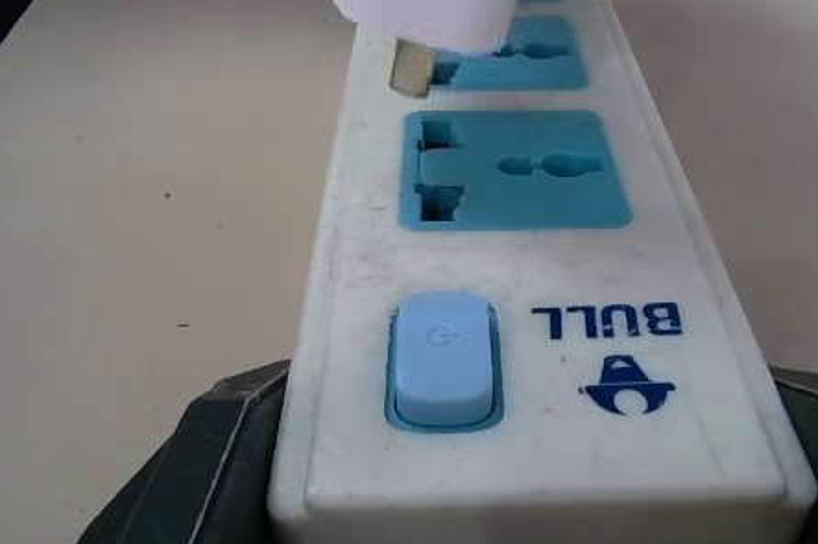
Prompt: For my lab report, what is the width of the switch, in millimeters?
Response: 10 millimetres.

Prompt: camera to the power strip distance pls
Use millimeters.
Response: 74 millimetres.

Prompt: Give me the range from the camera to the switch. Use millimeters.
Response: 75 millimetres.

